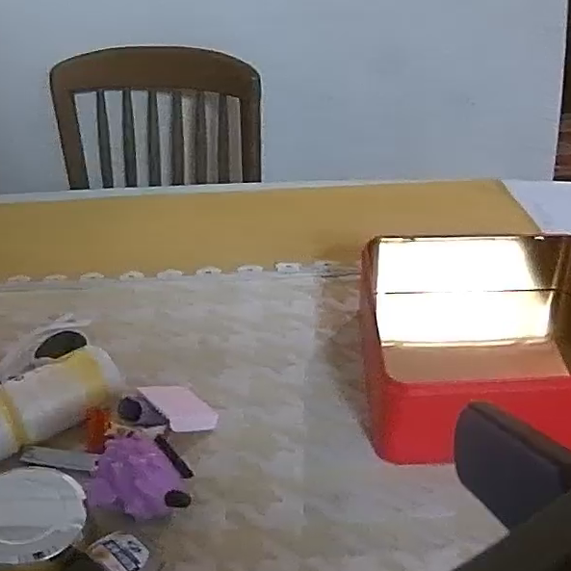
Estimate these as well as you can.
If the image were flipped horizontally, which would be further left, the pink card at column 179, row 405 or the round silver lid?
The pink card.
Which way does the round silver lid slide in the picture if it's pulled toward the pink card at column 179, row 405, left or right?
Right.
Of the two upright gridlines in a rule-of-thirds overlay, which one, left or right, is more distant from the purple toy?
Right.
